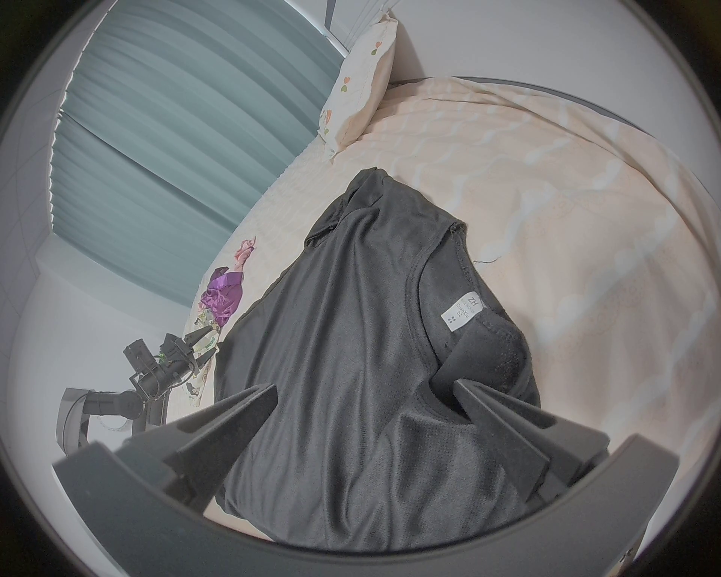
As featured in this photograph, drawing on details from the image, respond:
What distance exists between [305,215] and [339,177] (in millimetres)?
116

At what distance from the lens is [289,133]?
3.615ft

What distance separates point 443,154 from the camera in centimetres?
22.2

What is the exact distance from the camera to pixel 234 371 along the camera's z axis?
33.6cm

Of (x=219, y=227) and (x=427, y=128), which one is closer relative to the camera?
(x=427, y=128)

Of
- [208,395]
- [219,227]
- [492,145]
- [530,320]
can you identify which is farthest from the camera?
[219,227]

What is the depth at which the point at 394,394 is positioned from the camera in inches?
5.39

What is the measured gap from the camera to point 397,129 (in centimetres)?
34.8

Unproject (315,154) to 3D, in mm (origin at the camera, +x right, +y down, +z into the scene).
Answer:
(-177, -533, 669)

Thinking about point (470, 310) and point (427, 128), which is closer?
point (470, 310)

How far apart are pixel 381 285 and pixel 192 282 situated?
2721mm

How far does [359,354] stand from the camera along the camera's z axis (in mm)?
177

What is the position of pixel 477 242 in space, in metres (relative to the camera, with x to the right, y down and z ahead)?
(0.104, -0.041, 0.154)

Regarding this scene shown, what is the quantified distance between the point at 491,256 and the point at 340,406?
0.18 m

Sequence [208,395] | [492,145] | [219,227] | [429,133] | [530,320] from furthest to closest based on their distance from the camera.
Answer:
1. [219,227]
2. [208,395]
3. [429,133]
4. [492,145]
5. [530,320]

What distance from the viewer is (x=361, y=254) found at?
0.23 m

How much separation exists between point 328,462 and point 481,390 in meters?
0.15

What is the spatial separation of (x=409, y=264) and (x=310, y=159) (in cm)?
72.1

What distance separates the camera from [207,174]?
1136 mm

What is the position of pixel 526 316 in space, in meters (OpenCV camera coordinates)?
(0.113, 0.018, 0.106)

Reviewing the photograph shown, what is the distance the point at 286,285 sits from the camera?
0.31 m

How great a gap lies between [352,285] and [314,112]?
1481 millimetres
